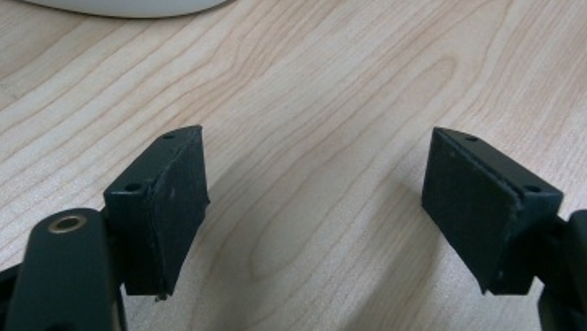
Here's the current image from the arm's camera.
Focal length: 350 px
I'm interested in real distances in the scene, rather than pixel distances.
A straight line from pixel (500, 0) to pixel (346, 276) would be 13cm long.
Along the camera's viewing axis, pixel (28, 99) is 12cm out.
From the camera's viewpoint, the closer of pixel (453, 121) and pixel (497, 325) is pixel (497, 325).
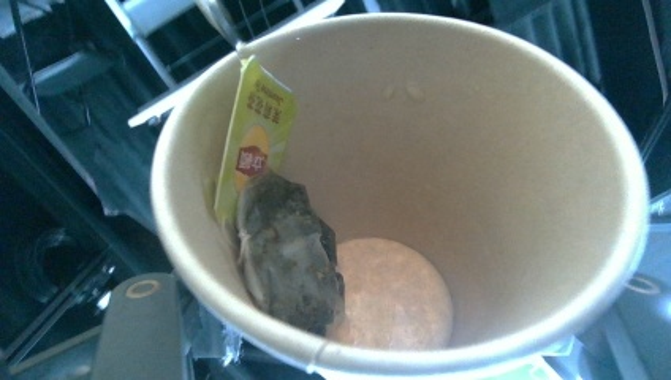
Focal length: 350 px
A straight line from pixel (630, 75) to pixel (111, 83) would be 235cm long.
Along the camera's viewing axis, pixel (630, 75) is 140cm out.
